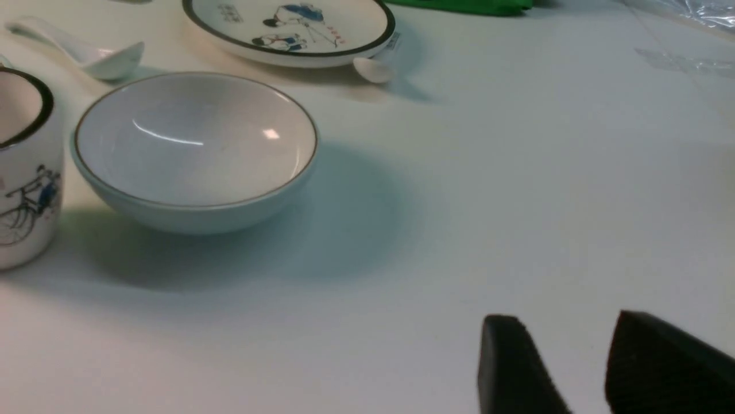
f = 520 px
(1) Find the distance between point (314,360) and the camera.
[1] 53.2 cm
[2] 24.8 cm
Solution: 2
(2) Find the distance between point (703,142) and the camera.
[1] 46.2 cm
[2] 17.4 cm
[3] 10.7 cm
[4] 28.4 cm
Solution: 1
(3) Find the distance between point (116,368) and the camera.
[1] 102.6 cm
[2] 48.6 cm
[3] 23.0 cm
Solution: 3
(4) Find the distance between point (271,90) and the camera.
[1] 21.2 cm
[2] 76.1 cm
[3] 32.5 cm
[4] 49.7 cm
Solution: 3
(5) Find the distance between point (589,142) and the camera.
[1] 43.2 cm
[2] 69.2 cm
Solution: 1
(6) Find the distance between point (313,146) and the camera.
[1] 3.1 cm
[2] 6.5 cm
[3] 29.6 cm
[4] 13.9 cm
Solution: 3
